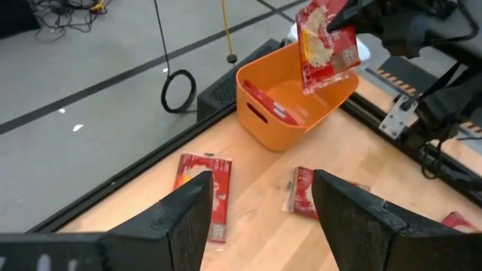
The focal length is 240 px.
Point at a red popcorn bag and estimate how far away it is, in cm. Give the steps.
Location: (328, 50)
Opposite edges: (300, 48), (355, 42)
Apparent span = √((355 - 300)² + (48 - 42)²) = 55 px
Actual span ≈ 8.8 cm
Depth = focal length × actual span / apparent span = 240 × 8.8 / 55 = 38.4 cm
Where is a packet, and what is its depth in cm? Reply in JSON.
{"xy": [298, 205], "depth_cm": 46.8}
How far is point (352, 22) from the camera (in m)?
0.359
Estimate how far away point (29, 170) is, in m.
1.254
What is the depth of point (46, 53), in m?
1.726
